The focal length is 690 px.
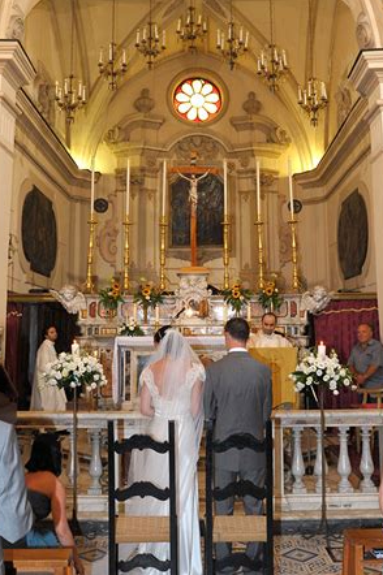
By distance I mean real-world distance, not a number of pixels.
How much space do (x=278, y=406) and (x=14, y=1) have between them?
6.86 meters

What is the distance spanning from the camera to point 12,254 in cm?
1269

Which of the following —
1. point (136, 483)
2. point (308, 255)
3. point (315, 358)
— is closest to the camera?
point (136, 483)

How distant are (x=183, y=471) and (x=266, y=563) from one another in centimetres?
90

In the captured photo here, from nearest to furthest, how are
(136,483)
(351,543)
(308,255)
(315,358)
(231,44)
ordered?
(351,543)
(136,483)
(315,358)
(231,44)
(308,255)

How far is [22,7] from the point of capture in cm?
1015

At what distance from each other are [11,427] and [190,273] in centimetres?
935

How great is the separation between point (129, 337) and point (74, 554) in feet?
21.0

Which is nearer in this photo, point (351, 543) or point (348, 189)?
point (351, 543)

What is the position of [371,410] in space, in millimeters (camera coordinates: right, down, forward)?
(1745, 1181, 6805)

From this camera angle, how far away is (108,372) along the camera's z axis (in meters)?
11.6

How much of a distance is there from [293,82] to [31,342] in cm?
949

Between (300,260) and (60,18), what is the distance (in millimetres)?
8335

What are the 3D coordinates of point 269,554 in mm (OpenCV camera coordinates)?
(481, 1653, 4438)

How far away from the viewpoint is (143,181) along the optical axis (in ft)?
59.3

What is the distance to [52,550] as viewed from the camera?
308 cm

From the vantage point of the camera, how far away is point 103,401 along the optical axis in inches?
461

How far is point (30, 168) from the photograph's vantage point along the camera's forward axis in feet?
44.9

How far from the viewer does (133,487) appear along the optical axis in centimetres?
442

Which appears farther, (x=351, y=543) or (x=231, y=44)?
(x=231, y=44)

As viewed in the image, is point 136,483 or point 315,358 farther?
point 315,358

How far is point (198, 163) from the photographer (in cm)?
1826

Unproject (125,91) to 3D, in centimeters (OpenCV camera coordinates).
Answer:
(-181, -541, 1866)
